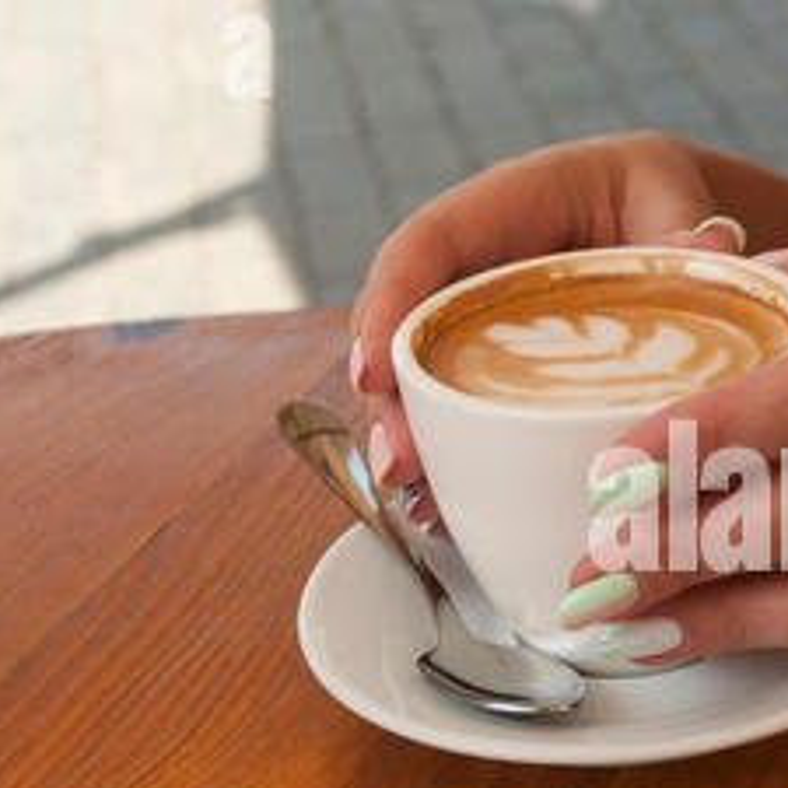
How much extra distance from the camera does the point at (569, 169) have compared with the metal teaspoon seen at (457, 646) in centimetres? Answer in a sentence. The point at (569, 169) is farther by 9.3 centimeters.
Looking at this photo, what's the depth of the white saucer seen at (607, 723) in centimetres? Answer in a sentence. I'd estimate 60.1 centimeters.
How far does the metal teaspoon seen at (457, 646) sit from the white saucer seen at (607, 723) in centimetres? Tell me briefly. approx 4.6 centimeters
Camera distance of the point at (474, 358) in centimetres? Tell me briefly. 63.2 centimeters.
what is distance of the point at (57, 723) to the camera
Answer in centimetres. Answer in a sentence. I'd estimate 62.4 centimeters.
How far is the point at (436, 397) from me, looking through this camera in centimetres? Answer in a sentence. It's about 60.2 centimeters away.
